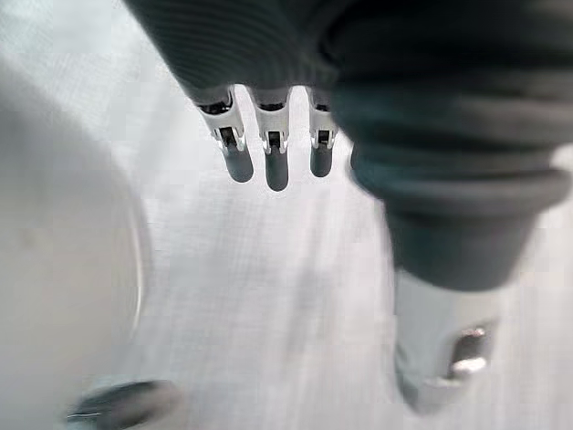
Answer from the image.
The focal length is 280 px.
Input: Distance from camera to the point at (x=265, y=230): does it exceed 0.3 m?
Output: yes
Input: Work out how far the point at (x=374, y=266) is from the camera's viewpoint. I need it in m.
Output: ~0.580 m
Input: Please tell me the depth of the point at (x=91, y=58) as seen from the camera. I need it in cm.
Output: ~43.6 cm
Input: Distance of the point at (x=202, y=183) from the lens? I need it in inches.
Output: ~18.3 in
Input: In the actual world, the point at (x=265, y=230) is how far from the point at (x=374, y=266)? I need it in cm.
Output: ~25.7 cm
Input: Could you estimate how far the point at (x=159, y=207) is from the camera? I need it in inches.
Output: ~17.0 in
